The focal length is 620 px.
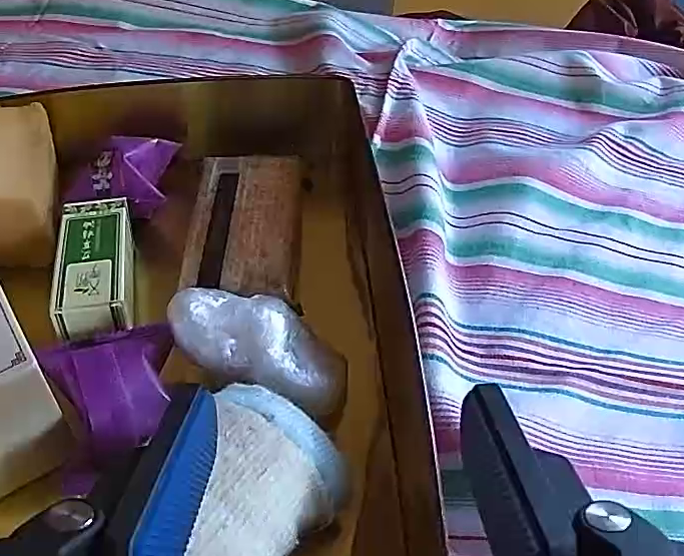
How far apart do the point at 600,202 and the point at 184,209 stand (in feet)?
0.757

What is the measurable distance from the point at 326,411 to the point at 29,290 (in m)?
0.156

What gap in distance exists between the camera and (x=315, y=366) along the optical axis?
214 millimetres

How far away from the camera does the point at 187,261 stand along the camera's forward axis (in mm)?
259

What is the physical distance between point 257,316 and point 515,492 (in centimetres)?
13.9

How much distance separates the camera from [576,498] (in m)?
0.083

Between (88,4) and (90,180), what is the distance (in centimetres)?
29.6

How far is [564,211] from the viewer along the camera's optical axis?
322mm

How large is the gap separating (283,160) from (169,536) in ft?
0.783

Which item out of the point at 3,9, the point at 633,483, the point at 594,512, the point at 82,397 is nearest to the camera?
the point at 594,512

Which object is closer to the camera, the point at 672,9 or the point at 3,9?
the point at 3,9

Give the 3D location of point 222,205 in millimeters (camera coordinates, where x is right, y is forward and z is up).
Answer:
(-55, 280, 33)

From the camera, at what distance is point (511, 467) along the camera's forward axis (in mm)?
91

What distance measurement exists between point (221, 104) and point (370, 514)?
0.217 metres

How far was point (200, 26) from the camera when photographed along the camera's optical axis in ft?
1.517

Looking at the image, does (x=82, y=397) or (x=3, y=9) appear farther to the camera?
(x=3, y=9)

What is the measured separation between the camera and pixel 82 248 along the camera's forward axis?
24.5 cm

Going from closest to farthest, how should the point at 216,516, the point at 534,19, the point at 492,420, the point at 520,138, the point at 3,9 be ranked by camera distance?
the point at 492,420, the point at 216,516, the point at 520,138, the point at 3,9, the point at 534,19

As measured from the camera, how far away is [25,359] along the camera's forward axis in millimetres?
174

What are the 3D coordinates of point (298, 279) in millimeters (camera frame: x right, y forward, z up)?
(-20, 280, -1)

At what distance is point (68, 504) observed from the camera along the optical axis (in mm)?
79

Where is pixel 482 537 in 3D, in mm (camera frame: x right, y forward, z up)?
(47, 191, -88)

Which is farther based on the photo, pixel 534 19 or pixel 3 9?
pixel 534 19
